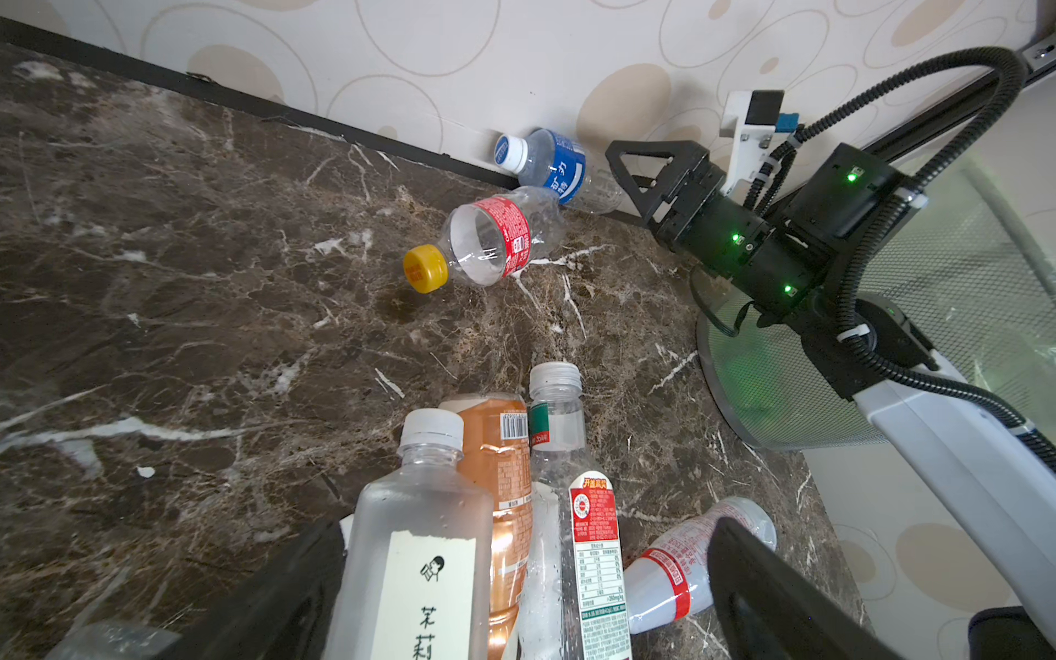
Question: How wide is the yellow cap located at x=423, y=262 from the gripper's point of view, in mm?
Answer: 30 millimeters, roughly.

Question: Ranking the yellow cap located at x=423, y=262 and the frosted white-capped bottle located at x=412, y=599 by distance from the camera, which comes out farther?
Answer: I think the yellow cap.

